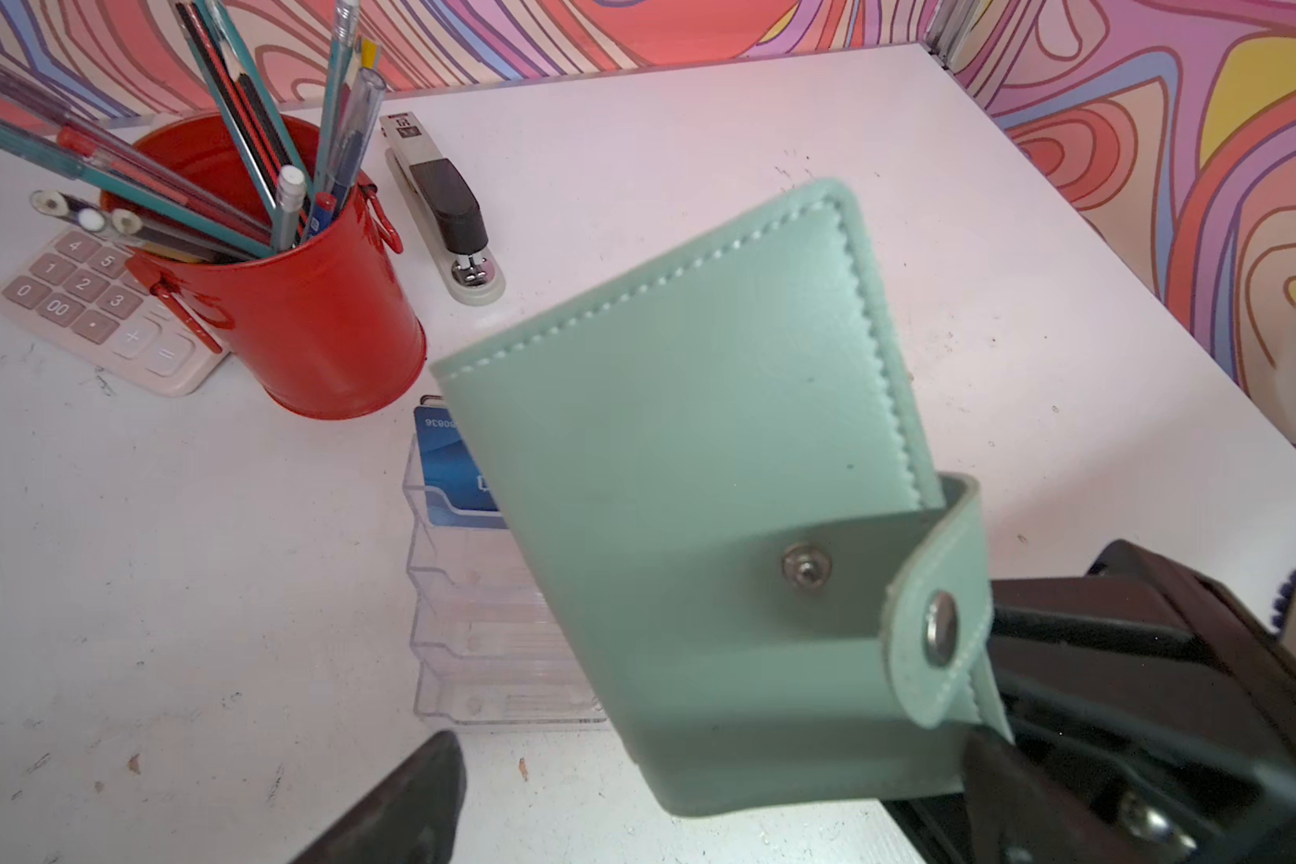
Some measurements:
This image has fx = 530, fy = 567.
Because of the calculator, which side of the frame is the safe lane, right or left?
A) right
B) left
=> A
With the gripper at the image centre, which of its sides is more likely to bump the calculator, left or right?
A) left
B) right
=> A
